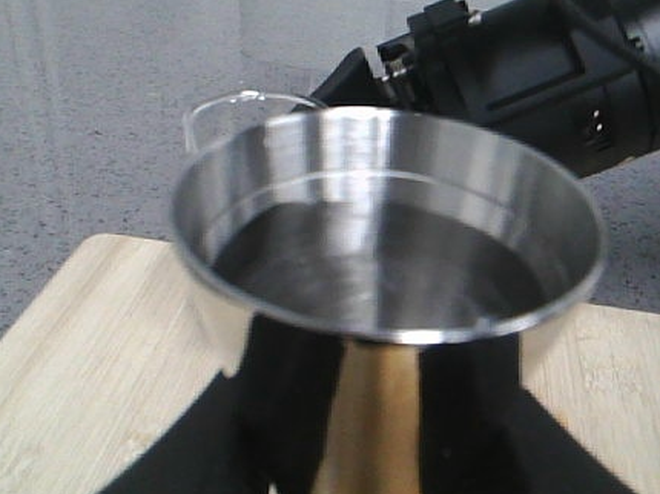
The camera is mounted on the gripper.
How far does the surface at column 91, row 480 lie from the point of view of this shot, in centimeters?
22.6 cm
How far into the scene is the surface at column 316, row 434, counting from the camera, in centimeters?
7.9 cm
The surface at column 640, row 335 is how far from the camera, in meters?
0.289 m
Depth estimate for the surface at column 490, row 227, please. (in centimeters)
10.0 cm
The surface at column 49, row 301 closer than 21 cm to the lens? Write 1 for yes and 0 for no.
0
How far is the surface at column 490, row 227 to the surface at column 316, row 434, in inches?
1.5 in
